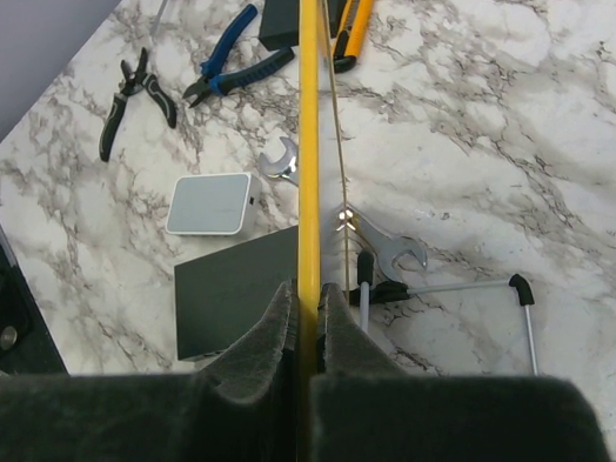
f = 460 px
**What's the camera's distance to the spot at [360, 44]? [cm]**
49.7cm

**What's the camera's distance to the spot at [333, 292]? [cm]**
13.0cm

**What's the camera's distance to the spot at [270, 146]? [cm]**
51.6cm

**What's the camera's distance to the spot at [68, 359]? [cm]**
55.9cm

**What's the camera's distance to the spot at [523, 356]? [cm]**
34.6cm

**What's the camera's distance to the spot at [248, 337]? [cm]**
9.7cm

